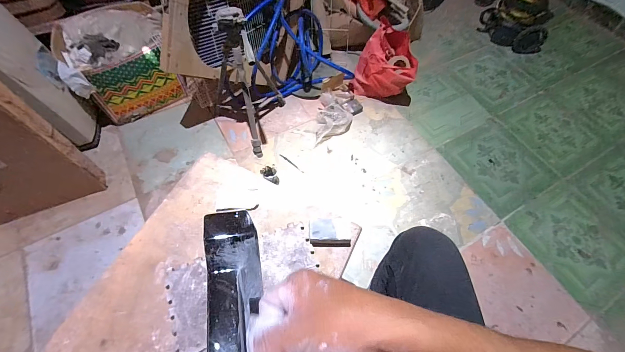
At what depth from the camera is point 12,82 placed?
870 millimetres

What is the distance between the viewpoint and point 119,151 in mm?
1197

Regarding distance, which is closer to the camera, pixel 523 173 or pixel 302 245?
pixel 302 245

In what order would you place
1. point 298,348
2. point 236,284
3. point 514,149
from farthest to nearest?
point 514,149, point 236,284, point 298,348

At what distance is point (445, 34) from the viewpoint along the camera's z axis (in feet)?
5.412

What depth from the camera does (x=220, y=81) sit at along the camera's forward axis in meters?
1.129

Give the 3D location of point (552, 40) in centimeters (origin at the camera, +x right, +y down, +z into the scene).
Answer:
(149.1, -84.1, 177.2)

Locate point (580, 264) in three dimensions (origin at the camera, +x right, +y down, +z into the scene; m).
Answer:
(0.960, 0.317, 1.019)

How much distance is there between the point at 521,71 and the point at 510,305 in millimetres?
1209

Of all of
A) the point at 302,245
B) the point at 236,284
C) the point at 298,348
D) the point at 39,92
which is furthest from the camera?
the point at 39,92

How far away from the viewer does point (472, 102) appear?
4.542 feet

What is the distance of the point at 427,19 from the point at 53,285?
216.1 centimetres

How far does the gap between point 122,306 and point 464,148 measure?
1.320m

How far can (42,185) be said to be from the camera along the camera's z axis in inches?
38.93

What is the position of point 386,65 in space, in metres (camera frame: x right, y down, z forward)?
(0.316, -0.469, 1.209)

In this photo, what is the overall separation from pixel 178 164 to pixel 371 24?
3.578 ft

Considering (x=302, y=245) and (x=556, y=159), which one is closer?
(x=302, y=245)

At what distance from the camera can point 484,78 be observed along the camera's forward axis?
147.2cm

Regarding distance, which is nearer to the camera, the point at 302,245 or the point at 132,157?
the point at 302,245

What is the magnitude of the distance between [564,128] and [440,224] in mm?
793

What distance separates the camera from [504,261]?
40.29 inches

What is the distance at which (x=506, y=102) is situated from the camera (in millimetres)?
1398

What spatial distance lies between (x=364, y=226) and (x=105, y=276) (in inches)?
31.18
